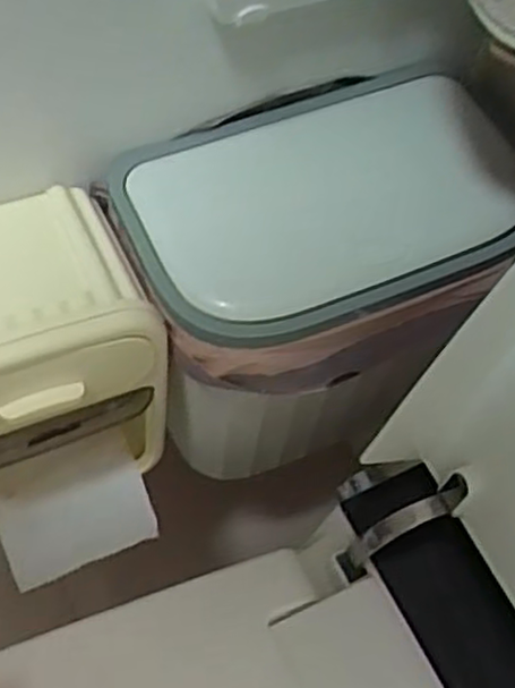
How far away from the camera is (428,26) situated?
1.768ft

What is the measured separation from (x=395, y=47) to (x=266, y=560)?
0.345 metres

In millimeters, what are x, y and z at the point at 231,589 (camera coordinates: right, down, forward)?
(-16, 149, 492)

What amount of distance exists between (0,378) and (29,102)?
155mm

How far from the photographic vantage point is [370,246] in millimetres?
498

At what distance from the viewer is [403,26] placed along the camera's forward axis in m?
0.532

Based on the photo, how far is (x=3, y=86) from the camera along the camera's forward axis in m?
0.438

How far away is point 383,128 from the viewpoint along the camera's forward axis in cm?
52.9

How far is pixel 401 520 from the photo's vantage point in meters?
0.497

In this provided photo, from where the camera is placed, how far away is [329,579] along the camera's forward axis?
1.679 ft

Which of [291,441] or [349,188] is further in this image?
[291,441]

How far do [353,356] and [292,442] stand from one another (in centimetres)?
17.1

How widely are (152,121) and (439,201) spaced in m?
0.184

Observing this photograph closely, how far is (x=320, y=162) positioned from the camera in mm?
524

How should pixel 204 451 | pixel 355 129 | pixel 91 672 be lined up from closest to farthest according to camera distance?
pixel 91 672, pixel 355 129, pixel 204 451

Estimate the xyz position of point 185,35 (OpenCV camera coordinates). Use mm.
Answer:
(-41, -174, 461)

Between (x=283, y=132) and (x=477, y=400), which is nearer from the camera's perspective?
(x=477, y=400)

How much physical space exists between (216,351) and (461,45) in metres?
0.279

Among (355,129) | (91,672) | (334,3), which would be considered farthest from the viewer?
(355,129)

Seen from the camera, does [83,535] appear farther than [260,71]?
Yes

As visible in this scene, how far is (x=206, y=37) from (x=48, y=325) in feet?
0.613

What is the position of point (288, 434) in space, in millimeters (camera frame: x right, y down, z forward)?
(25, 73, 659)

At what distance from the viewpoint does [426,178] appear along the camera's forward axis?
1.668 ft
